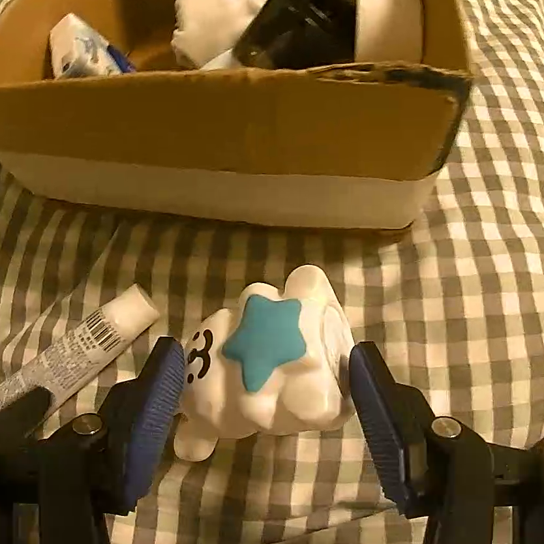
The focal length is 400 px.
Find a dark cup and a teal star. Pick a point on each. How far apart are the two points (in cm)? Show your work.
Dark cup: at (305, 25), depth ≈ 17.3 cm
Teal star: at (269, 337), depth ≈ 11.0 cm
Gap across the image ≈ 13.3 cm
Depth gap = 17.3 − 11.0 = 6.3 cm
Total distance = √(gap across the image² + depth gap²) = √(13.3² + 6.3²) = 14.7 cm
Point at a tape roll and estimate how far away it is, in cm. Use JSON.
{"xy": [389, 34], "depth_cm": 16.0}
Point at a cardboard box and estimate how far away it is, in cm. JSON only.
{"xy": [331, 146], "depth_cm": 12.7}
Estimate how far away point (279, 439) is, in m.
0.156
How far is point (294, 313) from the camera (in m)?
0.114
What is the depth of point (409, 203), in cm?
15.6
